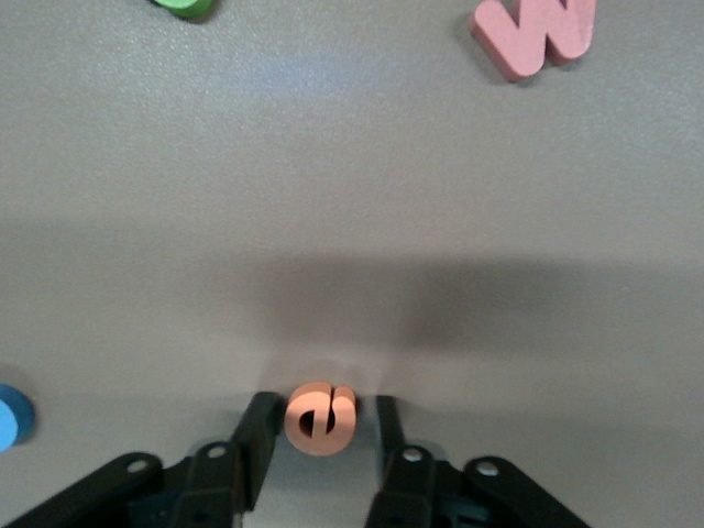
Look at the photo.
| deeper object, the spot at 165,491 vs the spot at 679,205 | spot at 679,205 |
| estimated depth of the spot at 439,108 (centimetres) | 14 |
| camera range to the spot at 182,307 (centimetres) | 15 |
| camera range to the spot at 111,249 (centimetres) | 15 |
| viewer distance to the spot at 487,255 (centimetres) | 14 |
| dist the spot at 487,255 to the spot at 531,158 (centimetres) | 3 |
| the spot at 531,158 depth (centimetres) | 14 |
